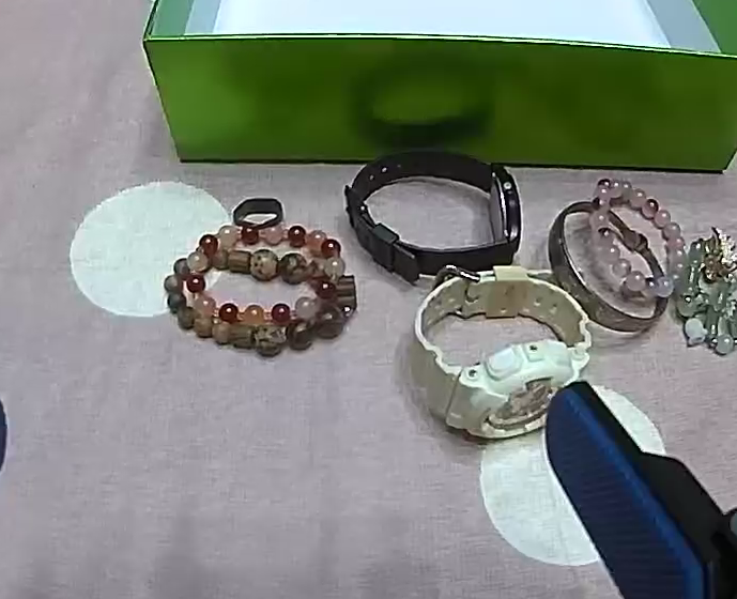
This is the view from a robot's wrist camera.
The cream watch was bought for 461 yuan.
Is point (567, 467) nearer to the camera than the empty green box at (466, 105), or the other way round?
Point (567, 467).
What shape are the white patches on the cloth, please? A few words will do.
Round, like large dots
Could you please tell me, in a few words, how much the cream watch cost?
461 yuan
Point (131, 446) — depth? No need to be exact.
225 mm.
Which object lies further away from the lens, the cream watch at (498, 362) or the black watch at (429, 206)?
The black watch.
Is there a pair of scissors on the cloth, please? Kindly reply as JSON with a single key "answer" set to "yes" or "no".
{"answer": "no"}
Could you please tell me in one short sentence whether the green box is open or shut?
The green box is open.
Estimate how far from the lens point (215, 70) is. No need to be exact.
241 mm.
